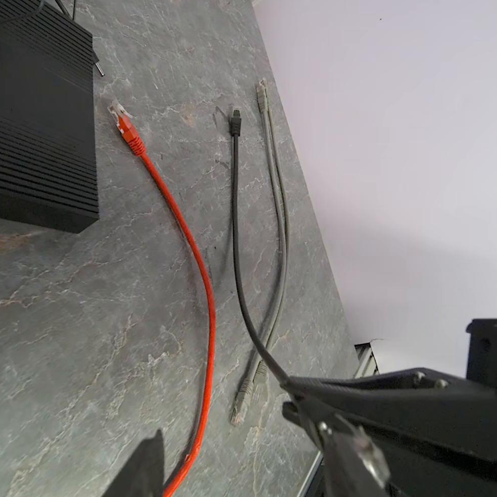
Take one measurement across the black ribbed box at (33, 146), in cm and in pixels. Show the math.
True size ~ 13.5 cm
Edge pixels: (28, 222), (43, 8)
Apparent size = sqrt((43 - 28)**2 + (222 - 8)**2) = 215 px
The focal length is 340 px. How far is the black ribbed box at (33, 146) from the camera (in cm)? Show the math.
Depth = focal length * true size / apparent size = 340 * 13.5 / 215 = 21.3 cm
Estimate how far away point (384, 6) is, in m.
0.593
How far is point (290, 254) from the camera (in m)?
0.506
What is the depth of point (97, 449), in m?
0.213
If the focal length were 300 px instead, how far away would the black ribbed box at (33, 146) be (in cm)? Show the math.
Depth = focal length * true size / apparent size = 300 * 13.5 / 215 = 18.8 cm
